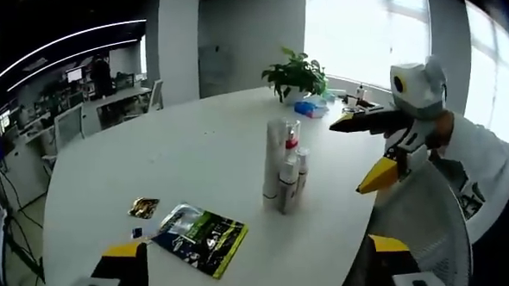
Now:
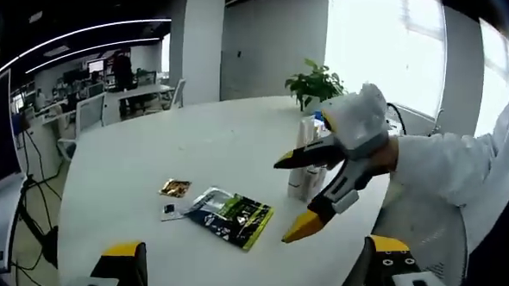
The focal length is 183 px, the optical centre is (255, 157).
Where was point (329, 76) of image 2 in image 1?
[308, 63]
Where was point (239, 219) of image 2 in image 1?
[208, 241]
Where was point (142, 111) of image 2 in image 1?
[123, 116]
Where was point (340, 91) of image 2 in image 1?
[321, 79]
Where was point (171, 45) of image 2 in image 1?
[147, 46]
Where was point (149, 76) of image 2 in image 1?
[129, 79]
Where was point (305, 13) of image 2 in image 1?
[282, 2]
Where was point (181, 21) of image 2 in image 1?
[155, 20]
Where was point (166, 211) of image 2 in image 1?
[135, 236]
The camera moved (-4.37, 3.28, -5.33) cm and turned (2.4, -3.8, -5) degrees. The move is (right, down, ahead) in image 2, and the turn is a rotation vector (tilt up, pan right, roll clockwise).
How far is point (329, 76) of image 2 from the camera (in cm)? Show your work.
Same point in image 1: (308, 63)
Lens distortion: too large to triangulate
Depth: about 102.9 cm
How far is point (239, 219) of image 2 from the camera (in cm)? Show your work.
Same point in image 1: (208, 241)
Lens distortion: too large to triangulate
Depth: about 33.9 cm
